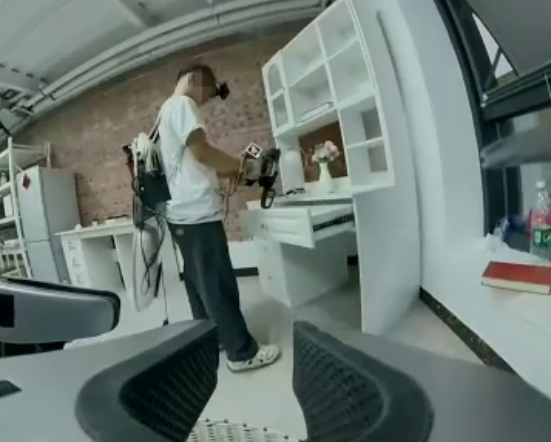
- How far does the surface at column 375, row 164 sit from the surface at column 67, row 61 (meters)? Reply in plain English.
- Measured in 3D, the distance from the surface at column 67, row 61 to the surface at column 375, row 164 is 3.700 m.
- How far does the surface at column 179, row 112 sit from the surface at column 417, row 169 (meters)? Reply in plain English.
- Measured in 3D, the distance from the surface at column 417, row 169 to the surface at column 179, row 112 is 1.271 m.
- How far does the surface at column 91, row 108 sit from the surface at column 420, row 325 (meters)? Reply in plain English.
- Measured in 3D, the distance from the surface at column 420, row 325 to the surface at column 91, row 108 is 3.819 m.
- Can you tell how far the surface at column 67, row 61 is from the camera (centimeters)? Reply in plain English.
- From where the picture was taken, the surface at column 67, row 61 is about 190.8 cm away.
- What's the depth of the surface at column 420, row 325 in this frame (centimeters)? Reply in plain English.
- The surface at column 420, row 325 appears at a camera distance of 110.6 cm.
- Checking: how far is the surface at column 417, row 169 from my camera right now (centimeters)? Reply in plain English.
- Along the camera's viewing axis, the surface at column 417, row 169 is 122.2 cm out.
